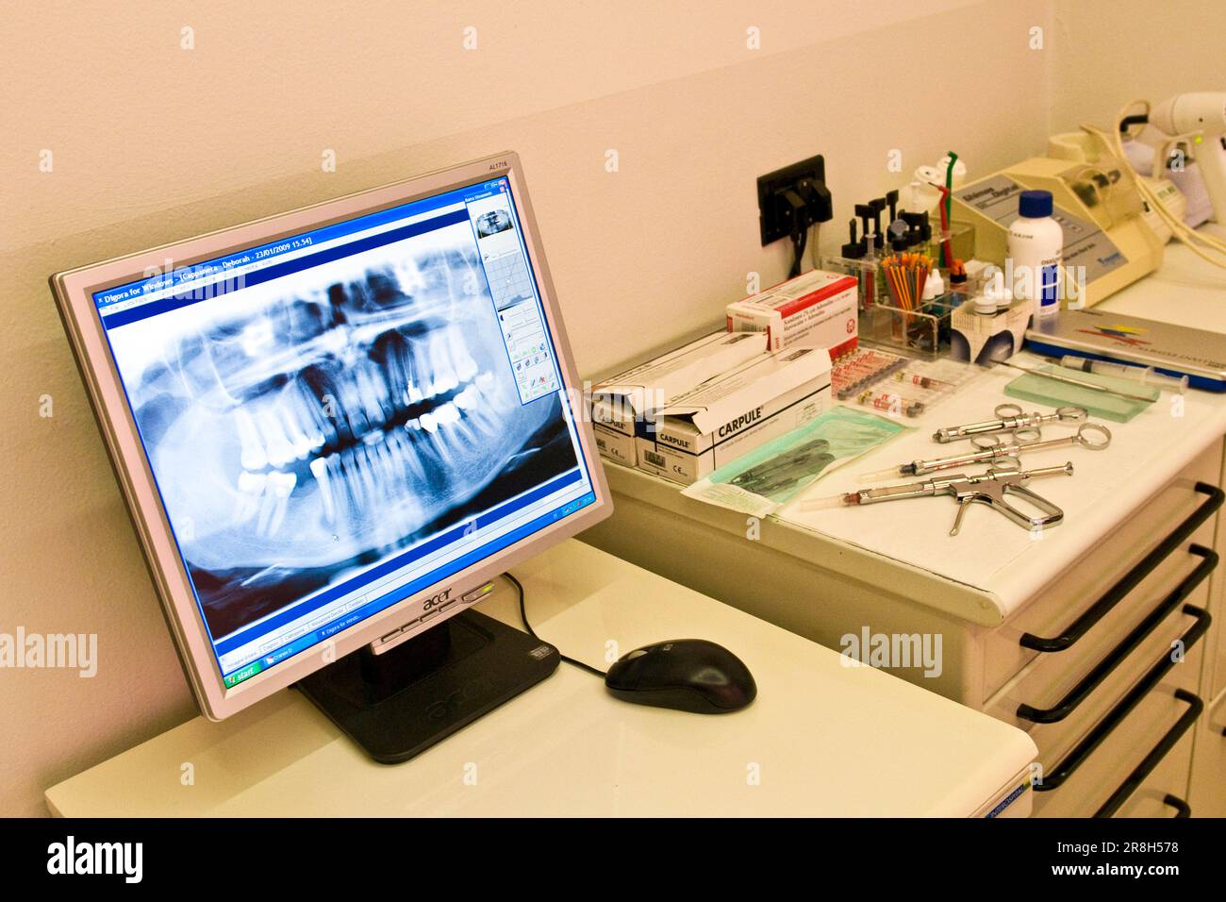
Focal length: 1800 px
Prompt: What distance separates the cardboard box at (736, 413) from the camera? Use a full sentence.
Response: Measured from the camera, the cardboard box at (736, 413) is 149 cm away.

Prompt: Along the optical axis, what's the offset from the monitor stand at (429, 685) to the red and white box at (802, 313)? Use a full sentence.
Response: The red and white box at (802, 313) is farther from the camera than the monitor stand at (429, 685) by 25 cm.

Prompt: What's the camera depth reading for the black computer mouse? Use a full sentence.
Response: The range from the camera to the black computer mouse is 131 cm.

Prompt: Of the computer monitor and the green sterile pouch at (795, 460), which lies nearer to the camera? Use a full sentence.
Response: In the comparison between the computer monitor and the green sterile pouch at (795, 460), the closer to the camera is the computer monitor.

